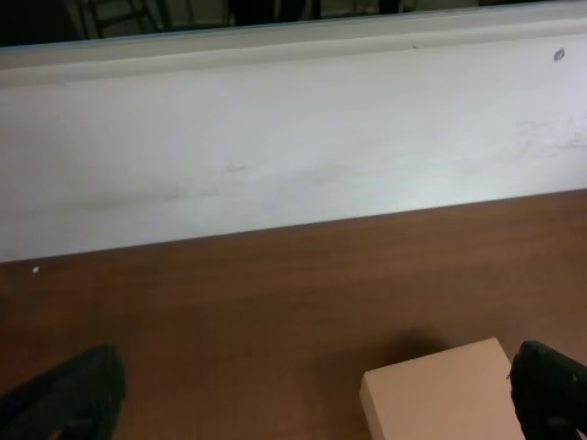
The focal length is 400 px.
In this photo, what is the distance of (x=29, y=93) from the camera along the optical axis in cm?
56.4

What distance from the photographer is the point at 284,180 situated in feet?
2.42

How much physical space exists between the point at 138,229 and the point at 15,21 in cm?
37.8

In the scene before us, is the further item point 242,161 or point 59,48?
point 242,161

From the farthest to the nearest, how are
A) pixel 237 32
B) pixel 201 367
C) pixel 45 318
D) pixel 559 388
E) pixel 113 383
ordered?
pixel 45 318 → pixel 201 367 → pixel 237 32 → pixel 113 383 → pixel 559 388

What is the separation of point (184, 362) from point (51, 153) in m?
0.39

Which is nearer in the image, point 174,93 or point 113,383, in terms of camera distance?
point 113,383

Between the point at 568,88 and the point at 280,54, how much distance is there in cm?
49.1

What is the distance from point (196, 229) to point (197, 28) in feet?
1.24

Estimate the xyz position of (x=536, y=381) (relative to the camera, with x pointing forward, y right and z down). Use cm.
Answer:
(8.1, 5.2, 3.5)

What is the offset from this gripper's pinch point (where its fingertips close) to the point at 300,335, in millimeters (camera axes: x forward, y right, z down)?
(579, 6, 162)

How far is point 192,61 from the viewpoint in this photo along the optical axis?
0.55 m

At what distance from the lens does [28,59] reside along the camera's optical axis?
0.55 metres

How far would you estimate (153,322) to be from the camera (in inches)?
28.06

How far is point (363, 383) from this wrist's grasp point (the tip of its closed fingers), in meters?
0.48

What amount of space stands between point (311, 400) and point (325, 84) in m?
0.48

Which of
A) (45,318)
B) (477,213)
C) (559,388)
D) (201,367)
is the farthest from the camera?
(477,213)

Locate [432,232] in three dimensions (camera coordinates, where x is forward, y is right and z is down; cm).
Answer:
(79.4, 28.4, 2.6)

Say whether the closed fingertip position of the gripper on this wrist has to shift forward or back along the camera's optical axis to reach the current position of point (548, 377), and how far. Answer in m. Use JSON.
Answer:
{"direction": "back", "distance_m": 0.018}

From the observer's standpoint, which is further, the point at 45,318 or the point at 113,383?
the point at 45,318

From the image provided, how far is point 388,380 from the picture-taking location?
515 millimetres

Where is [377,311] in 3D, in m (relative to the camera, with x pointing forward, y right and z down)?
(0.691, 0.148, 0.160)

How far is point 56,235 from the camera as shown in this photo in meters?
0.78

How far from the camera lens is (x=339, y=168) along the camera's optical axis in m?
0.72

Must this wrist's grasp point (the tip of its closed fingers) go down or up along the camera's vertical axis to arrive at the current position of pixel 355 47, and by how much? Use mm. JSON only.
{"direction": "up", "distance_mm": 277}

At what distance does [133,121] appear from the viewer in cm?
61.2

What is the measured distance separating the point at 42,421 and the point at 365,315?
653 mm
